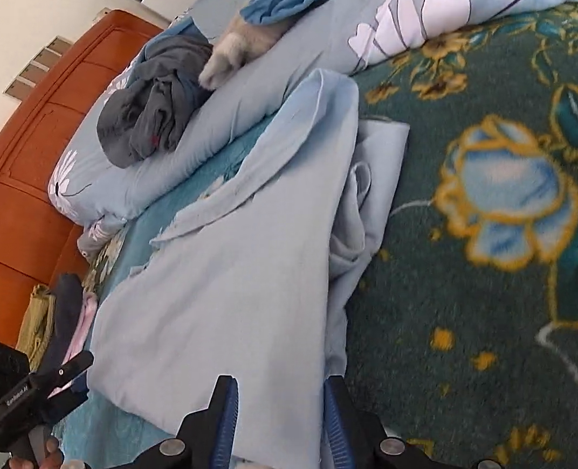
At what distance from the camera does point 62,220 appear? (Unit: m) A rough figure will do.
0.99 m

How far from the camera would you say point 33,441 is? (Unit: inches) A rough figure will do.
8 in

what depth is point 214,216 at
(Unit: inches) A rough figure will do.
12 in

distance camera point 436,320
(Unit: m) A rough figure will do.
0.12 m

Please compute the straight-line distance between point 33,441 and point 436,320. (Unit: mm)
382 mm

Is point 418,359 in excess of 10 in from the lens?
Nope

